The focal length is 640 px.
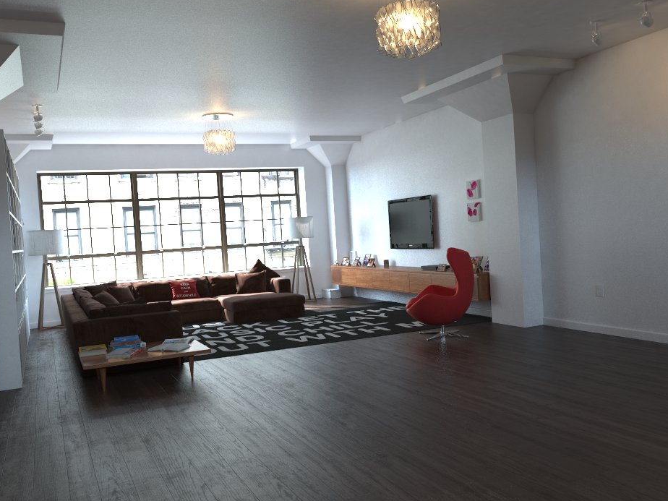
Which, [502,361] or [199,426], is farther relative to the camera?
[502,361]

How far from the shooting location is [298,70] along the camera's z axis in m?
6.73

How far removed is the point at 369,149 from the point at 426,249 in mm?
2437

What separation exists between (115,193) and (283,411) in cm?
781

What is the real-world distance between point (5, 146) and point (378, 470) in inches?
198

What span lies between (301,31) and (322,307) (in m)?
6.13

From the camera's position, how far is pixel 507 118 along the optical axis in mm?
7648

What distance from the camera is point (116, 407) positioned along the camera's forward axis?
5061 mm

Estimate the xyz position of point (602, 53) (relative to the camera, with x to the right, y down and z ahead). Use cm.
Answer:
(280, -206, 670)

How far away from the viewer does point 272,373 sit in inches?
235

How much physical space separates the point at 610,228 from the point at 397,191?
4.39m

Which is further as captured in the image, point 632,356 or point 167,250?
point 167,250

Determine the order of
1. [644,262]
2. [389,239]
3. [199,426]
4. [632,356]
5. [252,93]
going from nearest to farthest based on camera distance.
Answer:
[199,426] < [632,356] < [644,262] < [252,93] < [389,239]

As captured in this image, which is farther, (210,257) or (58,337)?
(210,257)

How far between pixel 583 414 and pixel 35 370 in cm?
546

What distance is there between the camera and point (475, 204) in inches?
345

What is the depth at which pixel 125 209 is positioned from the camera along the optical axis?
1134 centimetres

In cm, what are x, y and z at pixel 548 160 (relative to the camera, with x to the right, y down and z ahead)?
(251, -105, 751)

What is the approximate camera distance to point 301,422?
4.36 metres

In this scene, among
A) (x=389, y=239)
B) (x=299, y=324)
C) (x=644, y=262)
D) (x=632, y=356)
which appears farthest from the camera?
(x=389, y=239)

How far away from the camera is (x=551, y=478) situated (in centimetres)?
318

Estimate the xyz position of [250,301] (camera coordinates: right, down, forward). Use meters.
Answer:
(-1.24, 0.75, 9.49)

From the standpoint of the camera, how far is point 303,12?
496cm
